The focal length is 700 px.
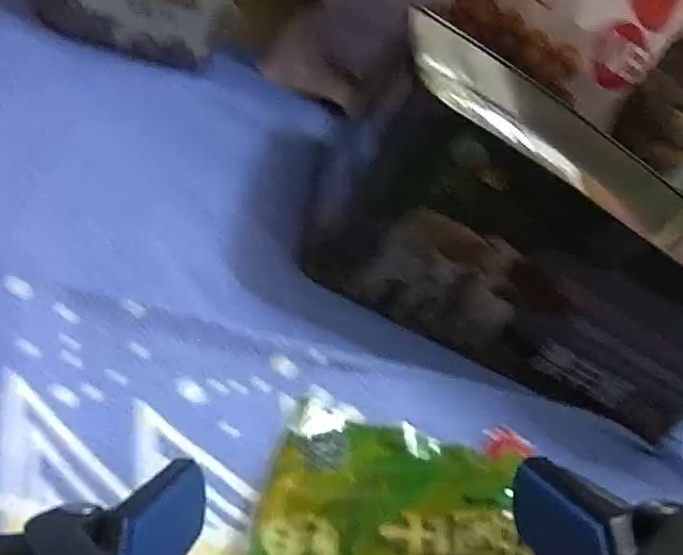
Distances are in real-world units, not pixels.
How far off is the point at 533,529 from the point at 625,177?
28.5cm

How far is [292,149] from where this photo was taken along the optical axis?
0.325 metres

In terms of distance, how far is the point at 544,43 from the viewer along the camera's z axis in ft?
1.168

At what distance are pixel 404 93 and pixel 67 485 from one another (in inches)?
6.36

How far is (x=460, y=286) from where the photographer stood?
10.15 inches

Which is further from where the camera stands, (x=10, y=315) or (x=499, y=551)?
(x=10, y=315)

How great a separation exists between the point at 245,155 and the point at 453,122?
0.356 feet

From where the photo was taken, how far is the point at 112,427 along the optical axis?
0.167 metres

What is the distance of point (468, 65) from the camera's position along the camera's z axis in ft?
1.098

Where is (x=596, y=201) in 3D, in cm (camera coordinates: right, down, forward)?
(9.0, -2.8, 23.6)

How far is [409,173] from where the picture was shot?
0.762 ft

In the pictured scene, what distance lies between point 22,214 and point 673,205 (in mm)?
336

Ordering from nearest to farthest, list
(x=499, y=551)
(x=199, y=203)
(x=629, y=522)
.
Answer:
(x=629, y=522) → (x=499, y=551) → (x=199, y=203)

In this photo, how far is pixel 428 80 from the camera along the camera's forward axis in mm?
227

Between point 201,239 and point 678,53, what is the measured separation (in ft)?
1.157

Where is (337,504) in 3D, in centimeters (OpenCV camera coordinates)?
(-0.1, 5.2, 15.4)

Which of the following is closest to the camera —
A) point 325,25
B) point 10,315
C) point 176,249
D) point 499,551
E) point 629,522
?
point 629,522

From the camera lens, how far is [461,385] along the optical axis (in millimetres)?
252

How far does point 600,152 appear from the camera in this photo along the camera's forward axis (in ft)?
1.165

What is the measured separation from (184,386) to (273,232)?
0.094 meters

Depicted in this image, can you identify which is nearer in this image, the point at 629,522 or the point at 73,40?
the point at 629,522

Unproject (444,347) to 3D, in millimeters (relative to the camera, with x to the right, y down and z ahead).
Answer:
(41, 27, 275)

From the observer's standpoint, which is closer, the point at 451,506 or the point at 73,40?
the point at 451,506
